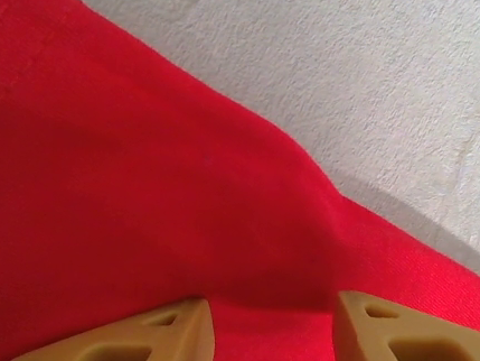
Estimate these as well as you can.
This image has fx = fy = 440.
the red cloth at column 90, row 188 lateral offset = left: 1.2 inches
